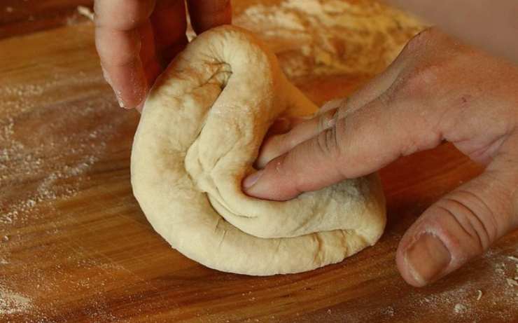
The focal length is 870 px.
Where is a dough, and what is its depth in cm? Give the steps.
Position in the image: (223, 152)
Edge pixels: (164, 72), (316, 267)
Size in the image = √((316 − 164)² + (267 − 72)²) = 247 px
Real size ≈ 9.5 cm
Distance = focal length × real size / size in the image = 870 × 9.5 / 247 = 33.5 cm
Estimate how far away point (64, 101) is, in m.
0.41
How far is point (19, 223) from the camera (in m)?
0.35
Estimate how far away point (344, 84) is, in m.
0.44
